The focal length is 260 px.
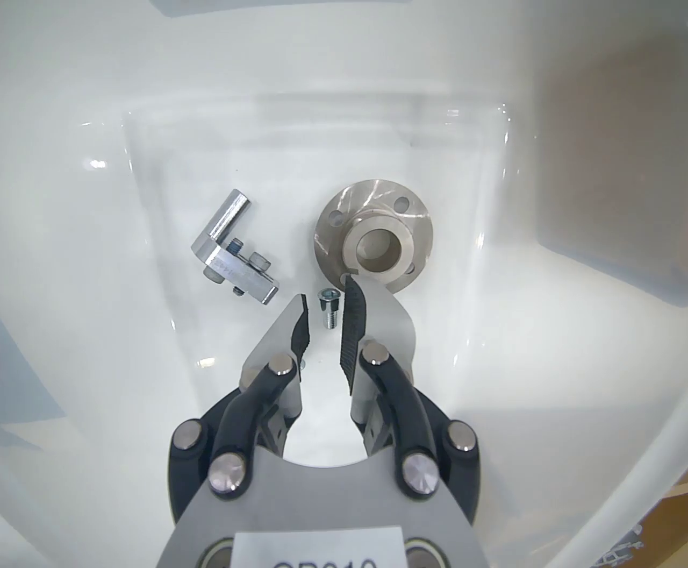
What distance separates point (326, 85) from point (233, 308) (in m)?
0.129

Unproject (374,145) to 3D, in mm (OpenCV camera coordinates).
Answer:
(19, -66, 123)

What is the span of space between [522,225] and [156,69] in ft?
0.650

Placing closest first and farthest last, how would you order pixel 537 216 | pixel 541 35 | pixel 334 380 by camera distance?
1. pixel 541 35
2. pixel 537 216
3. pixel 334 380

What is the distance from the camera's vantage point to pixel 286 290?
153mm

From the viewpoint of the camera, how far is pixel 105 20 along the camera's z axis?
0.101 meters

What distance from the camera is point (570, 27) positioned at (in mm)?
100

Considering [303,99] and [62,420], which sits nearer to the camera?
[303,99]

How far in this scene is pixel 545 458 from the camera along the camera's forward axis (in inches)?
8.12

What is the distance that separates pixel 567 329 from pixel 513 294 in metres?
0.053

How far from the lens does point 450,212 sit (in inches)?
5.30

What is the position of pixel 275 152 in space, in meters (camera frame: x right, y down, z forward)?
(-0.030, -0.063, 0.124)

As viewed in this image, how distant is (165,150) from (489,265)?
0.182 meters

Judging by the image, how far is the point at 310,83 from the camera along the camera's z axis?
0.370 ft

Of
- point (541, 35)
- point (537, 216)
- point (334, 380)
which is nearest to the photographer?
point (541, 35)

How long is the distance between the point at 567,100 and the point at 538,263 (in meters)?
0.084

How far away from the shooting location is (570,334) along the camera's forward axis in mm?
163

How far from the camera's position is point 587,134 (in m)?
0.118

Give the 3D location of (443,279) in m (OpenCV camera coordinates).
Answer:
(0.062, -0.001, 0.149)

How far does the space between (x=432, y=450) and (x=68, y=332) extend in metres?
0.220

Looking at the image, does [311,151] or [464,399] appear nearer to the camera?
[311,151]

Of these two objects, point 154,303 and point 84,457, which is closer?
point 154,303

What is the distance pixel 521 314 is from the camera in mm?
157
